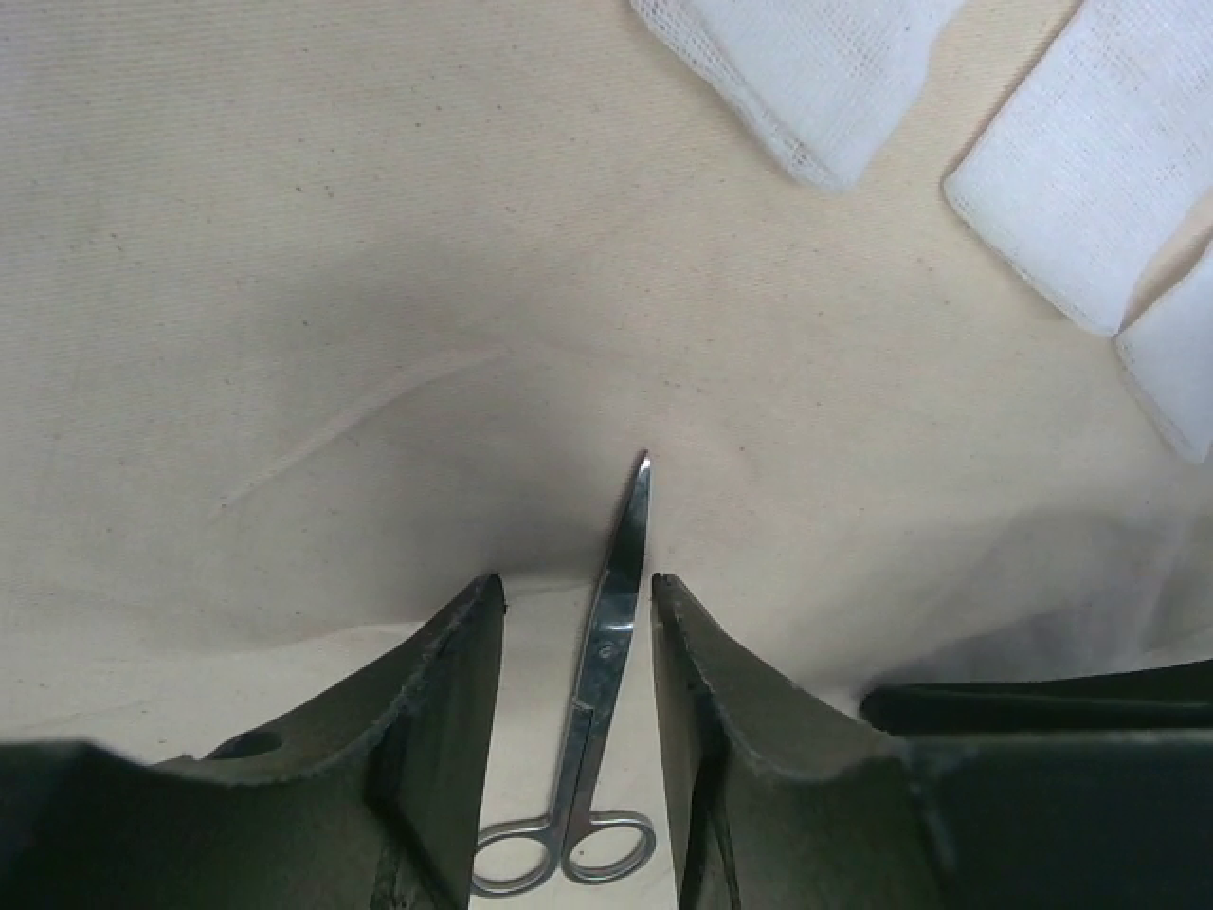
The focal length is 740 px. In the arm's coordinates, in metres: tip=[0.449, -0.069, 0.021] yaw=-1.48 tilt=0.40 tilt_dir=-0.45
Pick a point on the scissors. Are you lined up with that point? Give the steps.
Scissors: at (571, 819)
Going straight down, the gripper lands at: (575, 574)
Gap right in the picture: about -0.003 m
Gap up in the picture: about -0.079 m
Picture right, in the arm's axes = (cos(yaw), sin(yaw)) = (cos(-1.48), sin(-1.48)) = (0.091, -0.996)
Picture up, in the arm's axes = (-sin(yaw), cos(yaw)) = (0.996, 0.091)
Move = gap right * picture right + gap up * picture up = -0.003 * (0.091, -0.996) + (-0.079) * (0.996, 0.091) = (-0.079, -0.004) m
New position = tip + move = (0.449, -0.069) + (-0.079, -0.004) = (0.370, -0.073) m
Distance to move = sqrt((-0.079)^2 + (-0.004)^2) = 0.079 m
Lined up (within 0.02 m)? 0.079 >= 0.02, so no
